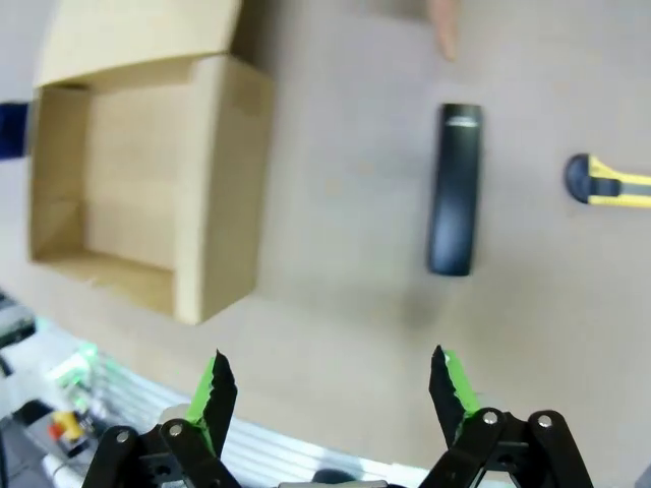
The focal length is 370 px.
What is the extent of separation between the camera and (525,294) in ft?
0.839

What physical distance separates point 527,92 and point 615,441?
33.6 centimetres

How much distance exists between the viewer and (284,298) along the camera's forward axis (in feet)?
1.036

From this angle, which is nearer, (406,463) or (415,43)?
(415,43)

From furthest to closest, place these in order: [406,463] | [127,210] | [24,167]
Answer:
[24,167]
[127,210]
[406,463]

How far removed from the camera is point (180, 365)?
0.371m

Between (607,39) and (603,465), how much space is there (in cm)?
39.7

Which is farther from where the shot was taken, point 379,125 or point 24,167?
point 24,167

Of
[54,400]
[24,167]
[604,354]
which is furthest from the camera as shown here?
[54,400]

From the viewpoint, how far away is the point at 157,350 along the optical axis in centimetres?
37.7

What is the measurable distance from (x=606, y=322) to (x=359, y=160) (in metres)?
0.243

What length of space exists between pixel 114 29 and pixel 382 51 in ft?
0.713

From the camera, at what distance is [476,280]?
265 mm

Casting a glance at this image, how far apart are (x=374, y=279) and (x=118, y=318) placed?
306 mm

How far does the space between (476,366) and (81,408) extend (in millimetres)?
758

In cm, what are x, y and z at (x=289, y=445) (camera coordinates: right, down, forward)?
(-5.8, 30.3, 53.0)

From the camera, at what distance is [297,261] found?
30.6 centimetres

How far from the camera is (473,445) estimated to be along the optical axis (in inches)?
3.35

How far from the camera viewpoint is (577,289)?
24.2 cm

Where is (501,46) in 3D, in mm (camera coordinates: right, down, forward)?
(131, -154, 223)

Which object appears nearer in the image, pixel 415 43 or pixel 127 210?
pixel 415 43

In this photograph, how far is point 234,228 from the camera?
0.883ft

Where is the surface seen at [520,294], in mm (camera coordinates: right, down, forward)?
(149, 31, 257)
